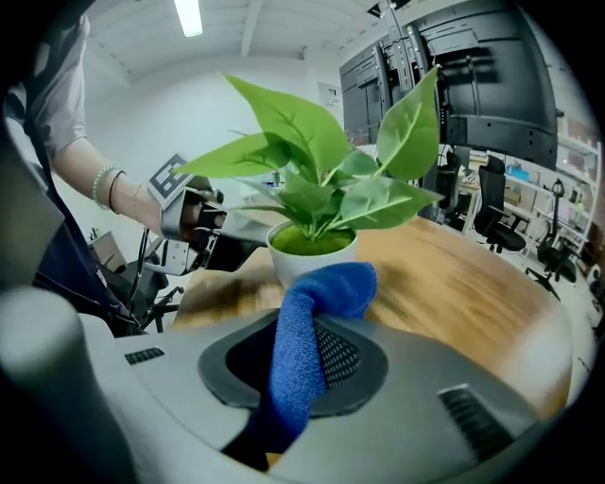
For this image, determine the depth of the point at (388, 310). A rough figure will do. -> 14 centimetres
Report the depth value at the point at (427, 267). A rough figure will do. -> 19 centimetres
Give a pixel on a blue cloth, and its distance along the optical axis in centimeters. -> (327, 293), 10 centimetres
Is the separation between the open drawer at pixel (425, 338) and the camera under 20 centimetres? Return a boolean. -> No open drawer in view
